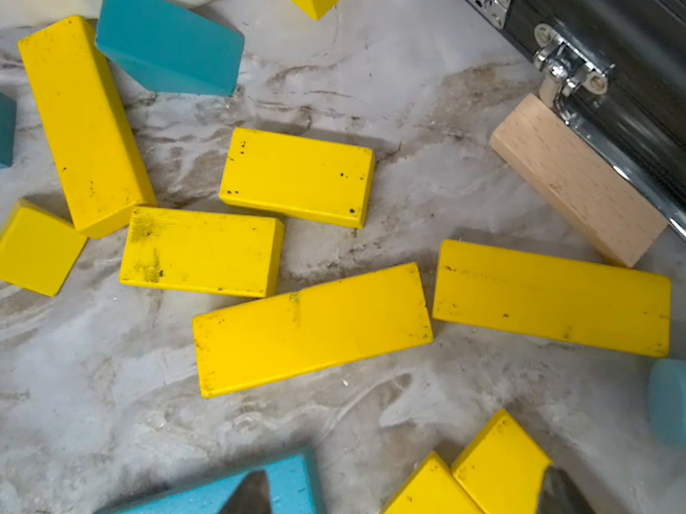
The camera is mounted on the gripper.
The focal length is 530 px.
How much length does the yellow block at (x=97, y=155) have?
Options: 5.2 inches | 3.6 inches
3.6 inches
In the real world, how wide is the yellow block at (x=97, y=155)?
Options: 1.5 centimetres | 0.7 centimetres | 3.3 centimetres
3.3 centimetres
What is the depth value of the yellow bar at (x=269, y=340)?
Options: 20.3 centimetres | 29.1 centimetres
20.3 centimetres
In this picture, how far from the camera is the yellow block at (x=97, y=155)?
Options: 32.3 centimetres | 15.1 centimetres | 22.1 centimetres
22.1 centimetres
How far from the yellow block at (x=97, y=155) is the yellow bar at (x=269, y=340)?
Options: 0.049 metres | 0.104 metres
0.104 metres
